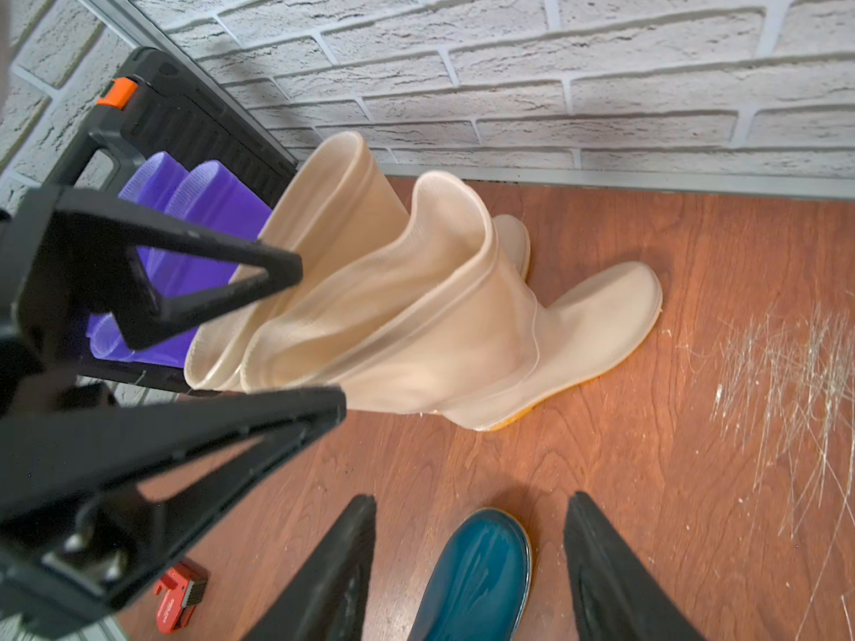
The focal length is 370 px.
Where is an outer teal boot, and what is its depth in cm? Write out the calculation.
Position in the image: (473, 601)
Edge pixels: (435, 568), (525, 601)
Apparent size = sqrt((525 - 435)^2 + (601 - 568)^2) = 96 px
Actual size ≈ 8.4 cm
Depth = focal length * actual size / apparent size = 370 * 8.4 / 96 = 32.4 cm
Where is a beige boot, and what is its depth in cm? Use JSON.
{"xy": [425, 327], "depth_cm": 19.2}
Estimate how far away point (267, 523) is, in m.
0.476
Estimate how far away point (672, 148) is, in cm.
40.4
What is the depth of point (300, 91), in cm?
55.6
